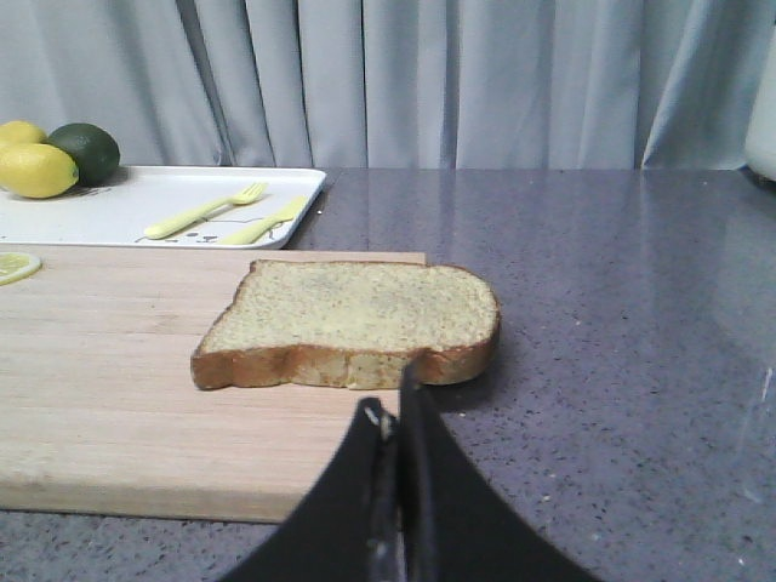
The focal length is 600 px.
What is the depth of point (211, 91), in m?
0.746
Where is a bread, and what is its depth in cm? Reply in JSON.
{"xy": [319, 324], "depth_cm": 29.2}
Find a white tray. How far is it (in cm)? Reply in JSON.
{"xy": [112, 212], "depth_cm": 57.5}
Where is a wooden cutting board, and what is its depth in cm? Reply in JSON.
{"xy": [109, 431], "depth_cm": 24.4}
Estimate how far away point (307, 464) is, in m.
0.224
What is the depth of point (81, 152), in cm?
62.8
